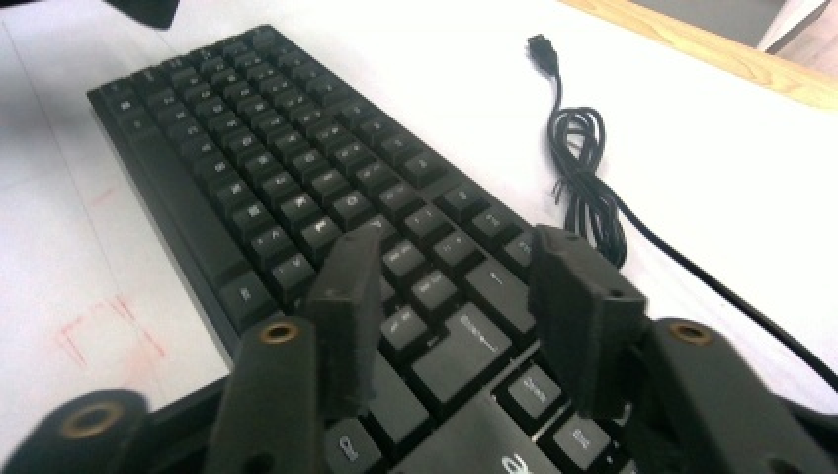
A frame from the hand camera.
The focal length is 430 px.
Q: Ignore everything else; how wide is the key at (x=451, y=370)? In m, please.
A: That'd be about 0.019 meters.
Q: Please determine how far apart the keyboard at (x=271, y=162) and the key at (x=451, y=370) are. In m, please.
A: About 0.134 meters apart.
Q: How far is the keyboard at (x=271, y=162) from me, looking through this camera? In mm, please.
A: It's 212 millimeters away.
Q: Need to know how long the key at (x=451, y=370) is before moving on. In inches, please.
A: Around 1.3 inches, longest side.
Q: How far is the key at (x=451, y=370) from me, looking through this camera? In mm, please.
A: The camera is 145 millimeters from the key at (x=451, y=370).
